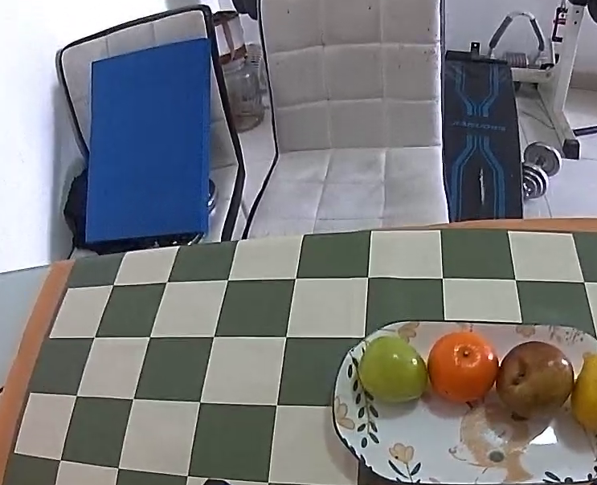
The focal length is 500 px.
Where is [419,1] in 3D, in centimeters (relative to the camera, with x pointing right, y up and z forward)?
(22.3, 52.7, 94.4)

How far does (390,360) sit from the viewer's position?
39.4 centimetres

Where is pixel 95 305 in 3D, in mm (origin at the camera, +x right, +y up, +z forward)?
(-260, -67, 585)

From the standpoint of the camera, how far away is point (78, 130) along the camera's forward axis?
119.3cm

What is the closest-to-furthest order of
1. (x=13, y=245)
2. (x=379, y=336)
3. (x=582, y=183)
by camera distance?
1. (x=379, y=336)
2. (x=13, y=245)
3. (x=582, y=183)

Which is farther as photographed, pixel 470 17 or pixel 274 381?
pixel 470 17

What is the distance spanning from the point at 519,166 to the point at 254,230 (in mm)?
943

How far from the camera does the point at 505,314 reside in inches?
18.42

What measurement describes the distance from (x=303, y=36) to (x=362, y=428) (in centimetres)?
90.2

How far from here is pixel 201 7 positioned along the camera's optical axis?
1022mm

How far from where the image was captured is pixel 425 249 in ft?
1.785

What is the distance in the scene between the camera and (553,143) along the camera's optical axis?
1.808 m

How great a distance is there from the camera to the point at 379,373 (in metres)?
0.391

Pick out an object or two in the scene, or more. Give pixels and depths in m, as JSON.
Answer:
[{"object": "whole checkered tablecloth", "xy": [259, 413], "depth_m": 0.444}]

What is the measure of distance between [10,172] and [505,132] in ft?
4.890

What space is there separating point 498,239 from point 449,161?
1079 millimetres

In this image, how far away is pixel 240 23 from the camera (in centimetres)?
203.4

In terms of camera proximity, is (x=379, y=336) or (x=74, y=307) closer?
(x=379, y=336)
